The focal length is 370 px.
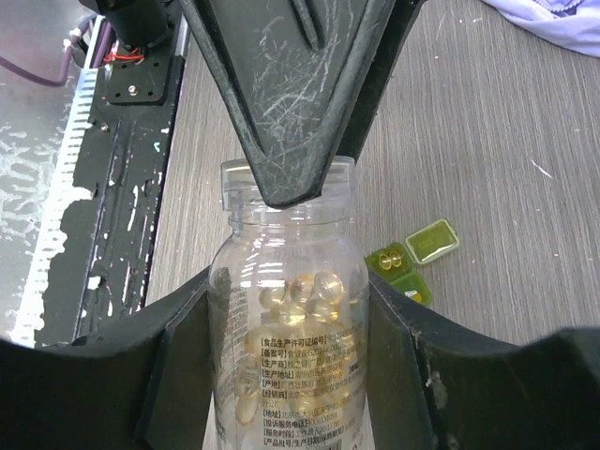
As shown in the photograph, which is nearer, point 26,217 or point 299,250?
point 299,250

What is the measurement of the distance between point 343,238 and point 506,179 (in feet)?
0.991

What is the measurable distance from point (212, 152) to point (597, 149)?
0.376 m

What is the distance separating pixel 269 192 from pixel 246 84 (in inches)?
1.01

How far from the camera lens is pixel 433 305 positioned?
31.9cm

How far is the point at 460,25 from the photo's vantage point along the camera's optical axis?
1.322 feet

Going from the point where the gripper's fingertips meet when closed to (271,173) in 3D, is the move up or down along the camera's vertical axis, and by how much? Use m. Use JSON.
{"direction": "up", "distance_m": 0.031}

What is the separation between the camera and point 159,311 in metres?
0.095

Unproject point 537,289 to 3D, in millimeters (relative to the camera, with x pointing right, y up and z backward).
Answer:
(208, -51, -313)

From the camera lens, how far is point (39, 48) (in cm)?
46.6

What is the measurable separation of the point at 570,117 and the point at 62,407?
1.475ft

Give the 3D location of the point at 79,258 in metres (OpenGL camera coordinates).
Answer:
(-0.219, -0.029, -0.370)

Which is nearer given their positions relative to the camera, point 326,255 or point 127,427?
point 127,427

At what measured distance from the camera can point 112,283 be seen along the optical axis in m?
0.360

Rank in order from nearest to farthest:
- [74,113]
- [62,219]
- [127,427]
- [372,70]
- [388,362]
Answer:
[127,427]
[388,362]
[372,70]
[62,219]
[74,113]

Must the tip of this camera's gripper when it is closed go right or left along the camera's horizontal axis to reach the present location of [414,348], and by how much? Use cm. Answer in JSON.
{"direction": "right", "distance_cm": 2.6}

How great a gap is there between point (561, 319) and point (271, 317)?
12.27 inches

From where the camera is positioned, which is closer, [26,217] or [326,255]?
[326,255]

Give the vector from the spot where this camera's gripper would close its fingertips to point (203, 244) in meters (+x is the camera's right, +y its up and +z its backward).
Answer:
(-0.087, 0.003, -0.212)

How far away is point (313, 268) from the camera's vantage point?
101mm

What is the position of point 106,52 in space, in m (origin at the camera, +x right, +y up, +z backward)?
(-0.237, 0.222, -0.458)

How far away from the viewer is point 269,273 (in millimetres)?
100

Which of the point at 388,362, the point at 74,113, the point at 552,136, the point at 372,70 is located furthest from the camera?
the point at 74,113

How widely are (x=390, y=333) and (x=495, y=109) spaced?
36.1 cm

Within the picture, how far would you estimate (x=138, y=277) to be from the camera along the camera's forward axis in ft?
1.177

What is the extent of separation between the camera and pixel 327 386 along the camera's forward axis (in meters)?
0.100

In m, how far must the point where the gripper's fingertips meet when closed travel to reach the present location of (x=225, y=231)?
0.224
